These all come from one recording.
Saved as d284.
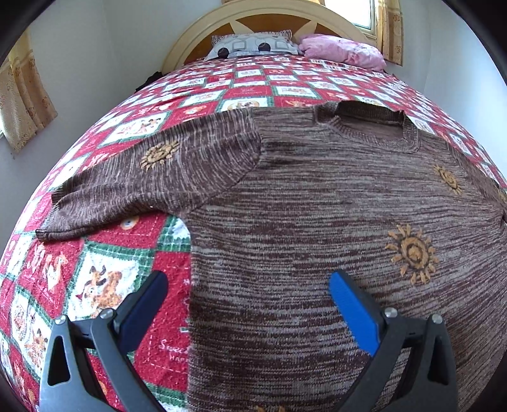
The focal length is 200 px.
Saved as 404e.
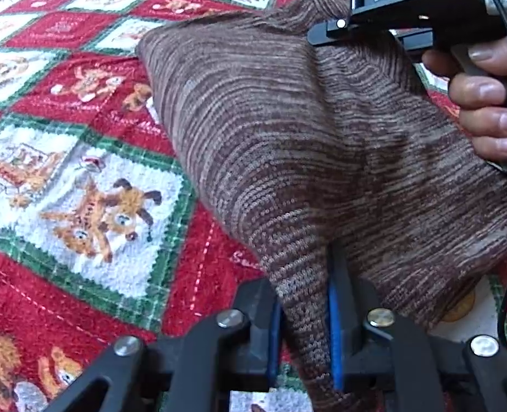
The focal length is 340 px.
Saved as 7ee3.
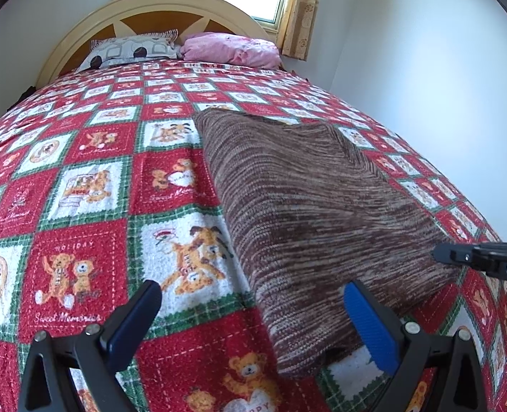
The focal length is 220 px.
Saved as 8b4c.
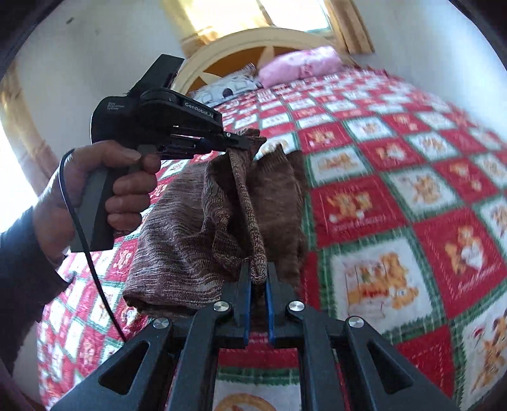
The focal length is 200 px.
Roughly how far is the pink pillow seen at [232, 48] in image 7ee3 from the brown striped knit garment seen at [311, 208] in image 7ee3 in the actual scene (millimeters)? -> roughly 1223 millimetres
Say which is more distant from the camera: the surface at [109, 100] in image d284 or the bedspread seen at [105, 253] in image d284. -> the surface at [109, 100] in image d284
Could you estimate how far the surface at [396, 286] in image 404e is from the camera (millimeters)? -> roughly 126 millimetres
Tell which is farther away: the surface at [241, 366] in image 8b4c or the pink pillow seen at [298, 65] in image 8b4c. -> the pink pillow seen at [298, 65] in image 8b4c
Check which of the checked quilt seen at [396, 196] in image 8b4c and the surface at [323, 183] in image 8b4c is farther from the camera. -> the surface at [323, 183] in image 8b4c
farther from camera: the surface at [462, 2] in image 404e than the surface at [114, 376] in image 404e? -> yes
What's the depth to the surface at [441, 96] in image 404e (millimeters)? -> roughly 313 millimetres
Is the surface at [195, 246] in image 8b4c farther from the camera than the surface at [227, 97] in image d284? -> no
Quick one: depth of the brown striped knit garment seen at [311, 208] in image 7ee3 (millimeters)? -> roughly 141 millimetres
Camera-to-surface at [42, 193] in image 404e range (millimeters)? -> roughly 157 millimetres
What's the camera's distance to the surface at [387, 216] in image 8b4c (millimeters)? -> roughly 154 millimetres
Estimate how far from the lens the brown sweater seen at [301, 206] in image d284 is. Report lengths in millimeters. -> roughly 144 millimetres
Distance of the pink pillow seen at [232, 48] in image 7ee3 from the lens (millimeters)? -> roughly 979 millimetres
